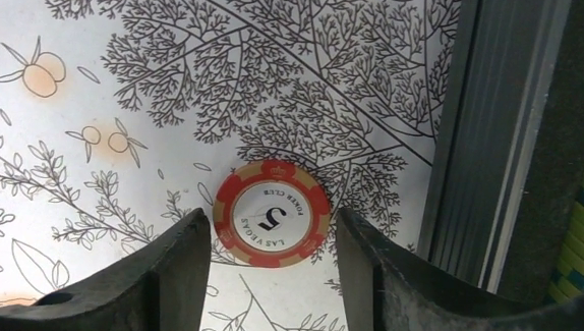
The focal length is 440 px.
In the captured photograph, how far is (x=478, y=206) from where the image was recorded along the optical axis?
10.6 cm

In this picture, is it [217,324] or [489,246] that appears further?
[217,324]

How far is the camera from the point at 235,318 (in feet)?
0.547

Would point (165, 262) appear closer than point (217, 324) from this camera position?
Yes

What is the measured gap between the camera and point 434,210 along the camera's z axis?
0.431ft

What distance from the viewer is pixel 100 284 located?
82mm

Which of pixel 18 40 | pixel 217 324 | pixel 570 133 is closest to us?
pixel 570 133

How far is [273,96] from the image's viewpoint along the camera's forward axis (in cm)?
13.8

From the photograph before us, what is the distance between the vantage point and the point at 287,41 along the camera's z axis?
5.21 inches

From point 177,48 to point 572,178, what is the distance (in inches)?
4.26

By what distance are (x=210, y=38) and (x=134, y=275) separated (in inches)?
2.97

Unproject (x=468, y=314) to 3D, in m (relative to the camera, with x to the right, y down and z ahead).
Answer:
(0.025, 0.021, 0.064)

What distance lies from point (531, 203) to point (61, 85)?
134 mm

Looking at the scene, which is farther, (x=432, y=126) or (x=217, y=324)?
(x=217, y=324)

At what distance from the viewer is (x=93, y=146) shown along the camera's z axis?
142mm

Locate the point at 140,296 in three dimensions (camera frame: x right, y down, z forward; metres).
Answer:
(-0.027, 0.023, 0.077)

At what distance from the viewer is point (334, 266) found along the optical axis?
0.160m

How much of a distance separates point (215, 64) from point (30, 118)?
2.49 inches

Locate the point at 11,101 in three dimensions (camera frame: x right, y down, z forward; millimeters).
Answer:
(-90, -21, 136)

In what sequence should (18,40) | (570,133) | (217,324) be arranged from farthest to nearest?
(217,324) > (18,40) > (570,133)

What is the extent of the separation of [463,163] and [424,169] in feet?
0.105

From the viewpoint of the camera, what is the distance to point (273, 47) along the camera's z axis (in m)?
0.133

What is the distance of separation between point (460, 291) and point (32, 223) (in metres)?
0.142
